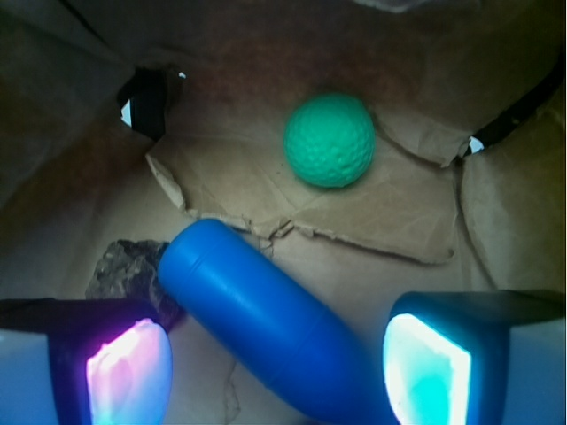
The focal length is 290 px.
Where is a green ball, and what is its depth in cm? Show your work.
Location: (329, 140)
Endpoints: (329, 94), (329, 188)
Size in pixels = 188 - 94 = 94 px
Physical size: about 3.9 cm
Depth = focal length * physical size / size in pixels = 290 * 3.9 / 94 = 12.0 cm
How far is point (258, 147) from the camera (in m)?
0.148
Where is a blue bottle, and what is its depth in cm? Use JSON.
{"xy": [266, 328], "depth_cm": 9.1}
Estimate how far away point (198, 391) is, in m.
0.109
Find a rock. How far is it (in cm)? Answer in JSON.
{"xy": [128, 269], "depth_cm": 10.5}
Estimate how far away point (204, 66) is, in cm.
12.3
